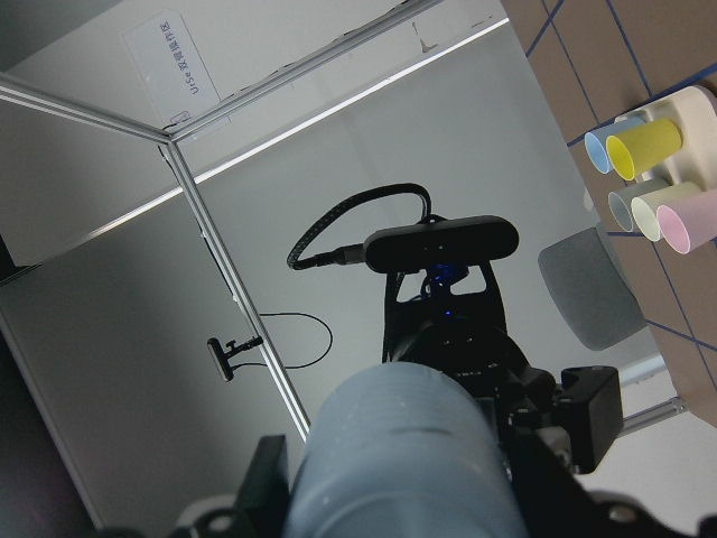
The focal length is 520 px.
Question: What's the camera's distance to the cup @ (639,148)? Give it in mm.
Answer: About 774 mm

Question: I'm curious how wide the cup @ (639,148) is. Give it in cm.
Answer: About 6.4 cm

